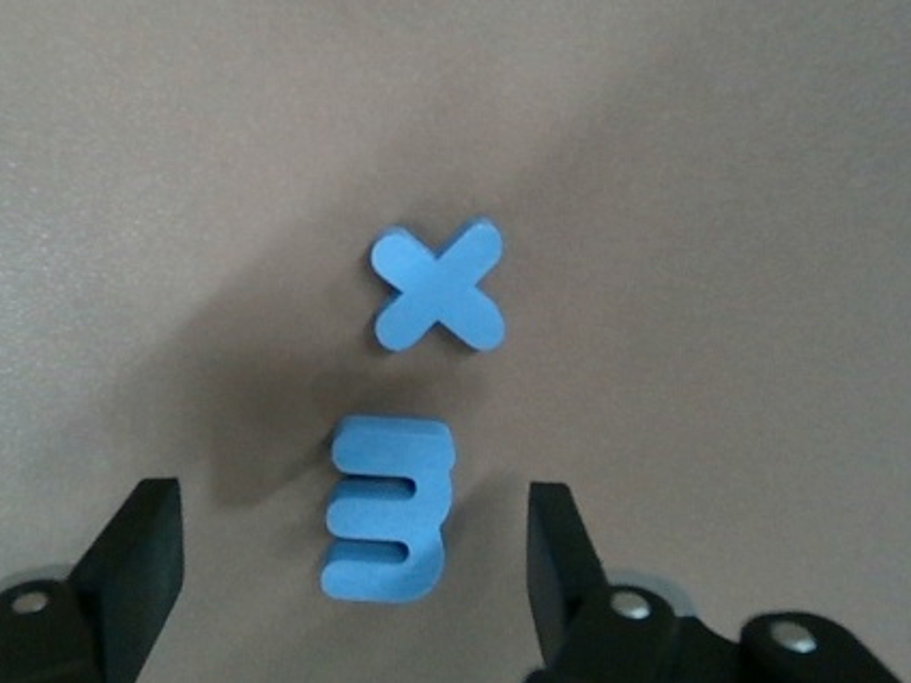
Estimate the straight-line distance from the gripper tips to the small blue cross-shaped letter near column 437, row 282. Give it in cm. 5.7
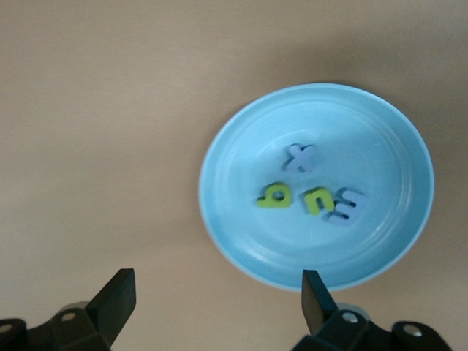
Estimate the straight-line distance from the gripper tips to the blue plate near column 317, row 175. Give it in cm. 14.8
